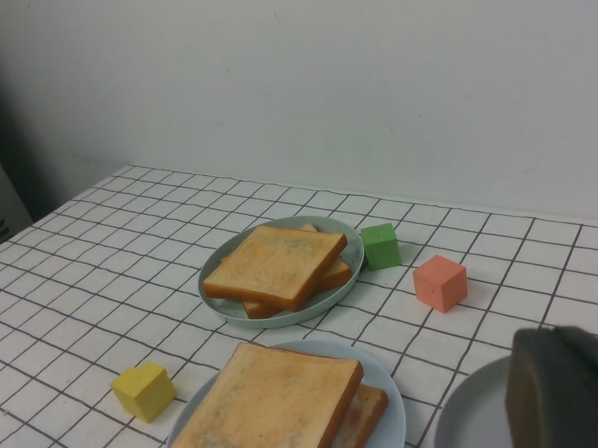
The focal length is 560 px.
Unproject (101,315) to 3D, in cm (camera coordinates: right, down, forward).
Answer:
(-22.2, 10.4, 64.8)

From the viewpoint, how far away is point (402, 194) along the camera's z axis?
0.706 metres

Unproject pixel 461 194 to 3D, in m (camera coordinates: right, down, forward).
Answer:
(0.191, -0.035, 0.657)

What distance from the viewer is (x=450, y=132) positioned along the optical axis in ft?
2.029

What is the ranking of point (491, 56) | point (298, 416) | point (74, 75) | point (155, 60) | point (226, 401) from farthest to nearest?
point (74, 75), point (155, 60), point (491, 56), point (226, 401), point (298, 416)

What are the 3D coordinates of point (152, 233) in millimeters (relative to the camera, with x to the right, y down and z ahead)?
(-200, 13, 787)

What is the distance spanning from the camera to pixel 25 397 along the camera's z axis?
560 mm

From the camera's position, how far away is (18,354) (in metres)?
0.622

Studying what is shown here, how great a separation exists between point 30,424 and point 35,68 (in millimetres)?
673

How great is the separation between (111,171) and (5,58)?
259 mm

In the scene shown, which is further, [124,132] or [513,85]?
[124,132]

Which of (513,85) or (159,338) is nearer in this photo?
(513,85)

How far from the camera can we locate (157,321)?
61.5 cm

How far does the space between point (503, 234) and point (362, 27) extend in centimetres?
26.8

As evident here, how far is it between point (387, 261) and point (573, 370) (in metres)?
0.511

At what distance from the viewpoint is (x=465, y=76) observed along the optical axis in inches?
22.51

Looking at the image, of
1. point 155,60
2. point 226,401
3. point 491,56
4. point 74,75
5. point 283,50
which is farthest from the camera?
point 74,75

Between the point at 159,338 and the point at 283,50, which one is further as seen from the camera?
the point at 283,50

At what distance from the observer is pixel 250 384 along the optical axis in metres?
0.448

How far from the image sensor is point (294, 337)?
21.31 inches

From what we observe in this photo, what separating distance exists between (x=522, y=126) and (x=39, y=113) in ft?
2.843

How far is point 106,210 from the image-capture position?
884 mm

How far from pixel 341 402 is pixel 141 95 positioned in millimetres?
633
